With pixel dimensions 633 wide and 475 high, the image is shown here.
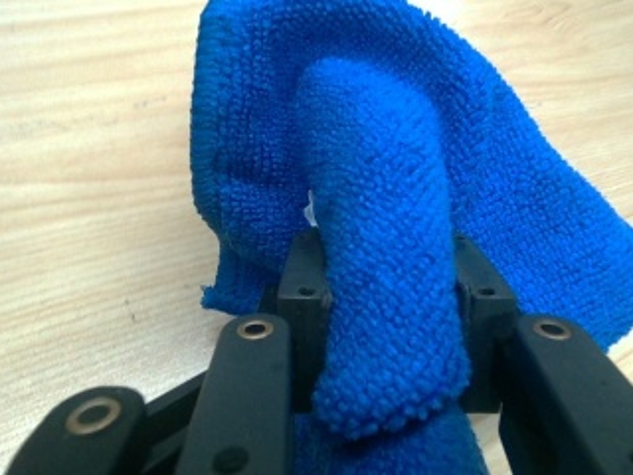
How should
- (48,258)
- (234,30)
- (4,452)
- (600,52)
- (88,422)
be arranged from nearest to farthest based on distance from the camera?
(88,422) < (234,30) < (4,452) < (48,258) < (600,52)

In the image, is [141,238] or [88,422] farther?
[141,238]

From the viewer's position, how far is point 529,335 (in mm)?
67

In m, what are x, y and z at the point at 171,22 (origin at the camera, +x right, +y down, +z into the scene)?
(-0.075, -0.112, 0.225)

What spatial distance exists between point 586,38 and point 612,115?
0.07m

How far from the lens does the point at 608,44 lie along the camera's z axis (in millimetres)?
263

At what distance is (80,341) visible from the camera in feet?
0.43

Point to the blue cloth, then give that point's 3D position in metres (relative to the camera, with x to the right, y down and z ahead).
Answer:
(390,198), at (0.014, -0.007, 0.082)

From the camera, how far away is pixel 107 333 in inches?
5.30

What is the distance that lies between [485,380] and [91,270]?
12.7cm

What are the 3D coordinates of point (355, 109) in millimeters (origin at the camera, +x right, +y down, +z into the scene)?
(8, -27, 90)

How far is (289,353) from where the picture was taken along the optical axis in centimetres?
6.6

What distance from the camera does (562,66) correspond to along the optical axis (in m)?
0.24

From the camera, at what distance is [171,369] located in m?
0.13

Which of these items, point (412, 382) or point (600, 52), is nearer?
point (412, 382)

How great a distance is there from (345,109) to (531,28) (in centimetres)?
23.9

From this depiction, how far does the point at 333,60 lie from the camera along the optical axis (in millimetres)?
98

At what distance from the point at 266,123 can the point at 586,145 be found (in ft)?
0.60
